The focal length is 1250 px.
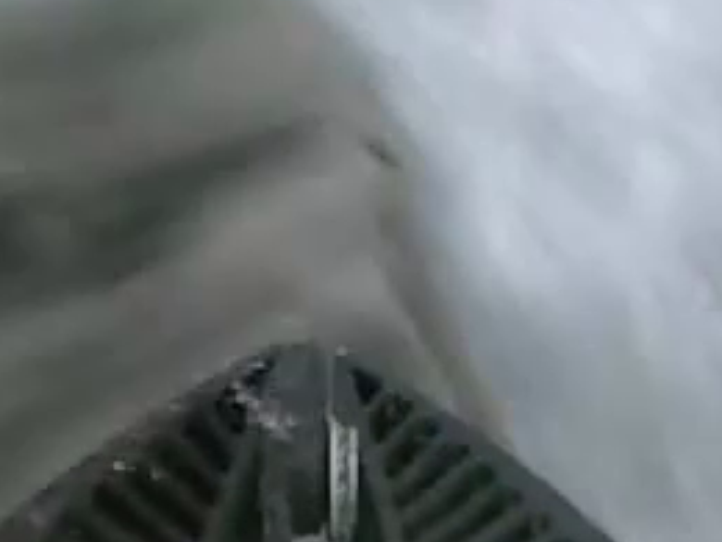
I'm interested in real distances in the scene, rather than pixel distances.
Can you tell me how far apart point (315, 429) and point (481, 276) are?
69 millimetres

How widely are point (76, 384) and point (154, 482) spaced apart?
60mm

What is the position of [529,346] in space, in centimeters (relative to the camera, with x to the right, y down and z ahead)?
(2.6, 1.1, 19.0)

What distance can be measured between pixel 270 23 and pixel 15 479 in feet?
0.230

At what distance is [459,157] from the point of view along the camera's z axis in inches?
7.21

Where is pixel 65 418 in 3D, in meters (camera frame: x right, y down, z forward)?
(-0.039, 0.019, 0.169)

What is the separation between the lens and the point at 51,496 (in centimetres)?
10.9

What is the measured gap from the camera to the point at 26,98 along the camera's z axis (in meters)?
0.166

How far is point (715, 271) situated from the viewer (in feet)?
0.637

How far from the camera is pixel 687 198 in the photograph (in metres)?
0.191

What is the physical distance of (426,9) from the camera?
17.8 cm

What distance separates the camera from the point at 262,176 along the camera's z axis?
0.173m

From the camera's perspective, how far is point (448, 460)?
0.117 metres

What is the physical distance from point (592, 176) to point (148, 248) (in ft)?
0.220

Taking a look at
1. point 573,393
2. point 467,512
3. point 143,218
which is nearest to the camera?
point 467,512

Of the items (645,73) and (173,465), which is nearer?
(173,465)

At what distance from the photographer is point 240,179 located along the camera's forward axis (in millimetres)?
172

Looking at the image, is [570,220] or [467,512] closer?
[467,512]

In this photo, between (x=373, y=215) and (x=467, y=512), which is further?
(x=373, y=215)

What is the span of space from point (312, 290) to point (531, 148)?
0.040 m

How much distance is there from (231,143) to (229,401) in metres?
0.058

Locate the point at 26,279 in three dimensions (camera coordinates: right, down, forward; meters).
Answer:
(-0.044, 0.001, 0.166)

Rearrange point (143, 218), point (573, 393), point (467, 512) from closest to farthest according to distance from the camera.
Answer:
point (467, 512) → point (143, 218) → point (573, 393)
